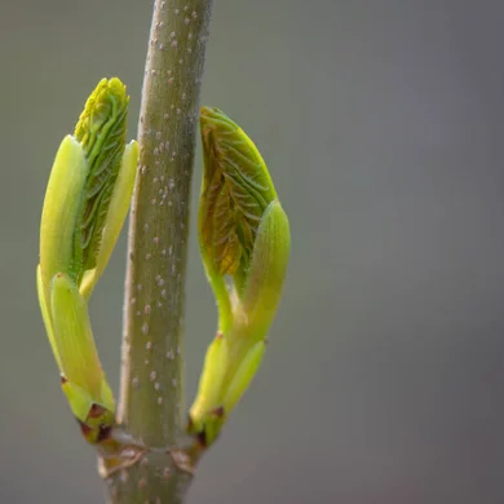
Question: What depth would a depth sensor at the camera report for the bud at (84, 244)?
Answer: The depth is 13.0 cm.

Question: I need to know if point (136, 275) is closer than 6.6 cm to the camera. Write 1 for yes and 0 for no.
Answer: 0

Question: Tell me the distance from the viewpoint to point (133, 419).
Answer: I'd say 13.2 cm.

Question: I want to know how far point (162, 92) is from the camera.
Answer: That's 12.5 cm.

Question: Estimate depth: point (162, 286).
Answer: 12.9 cm.

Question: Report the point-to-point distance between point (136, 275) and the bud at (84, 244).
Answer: The distance is about 0.7 cm.

